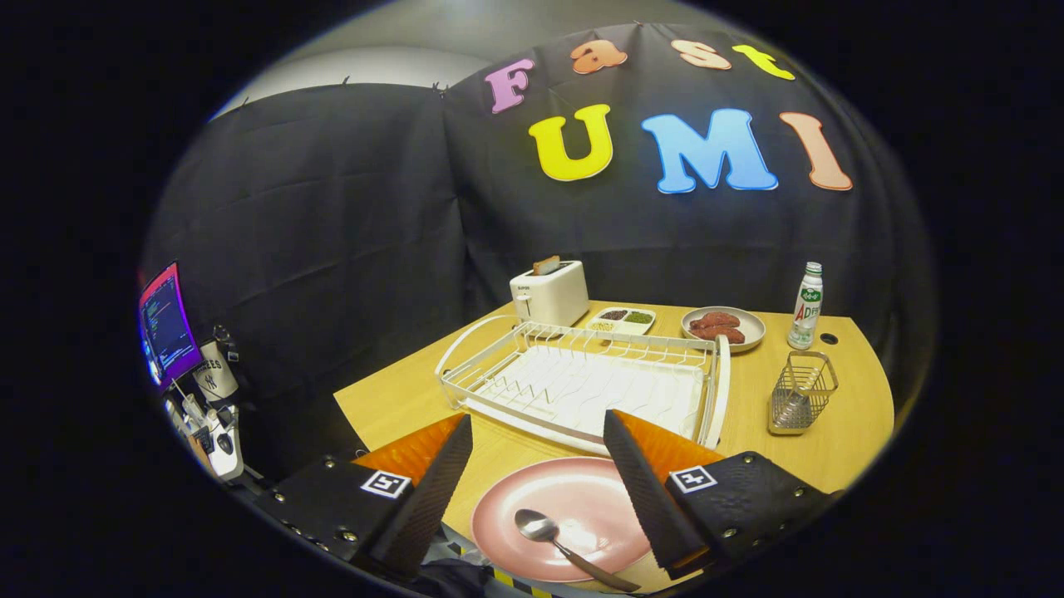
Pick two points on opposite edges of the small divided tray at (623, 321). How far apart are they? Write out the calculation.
Real size: about 16.3 cm
Opposite edges: (592, 318), (654, 323)
Apparent size = sqrt((654 - 592)^2 + (323 - 318)^2) = 62 px
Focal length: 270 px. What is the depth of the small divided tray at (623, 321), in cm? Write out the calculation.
Depth = focal length * real size / apparent size = 270 * 16.3 / 62 = 71.0 cm
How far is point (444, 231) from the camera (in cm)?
104.8
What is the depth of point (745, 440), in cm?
24.3
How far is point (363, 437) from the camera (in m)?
0.354
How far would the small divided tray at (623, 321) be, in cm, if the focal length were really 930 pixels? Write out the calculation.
Depth = focal length * real size / apparent size = 930 * 16.3 / 62 = 244.5 cm
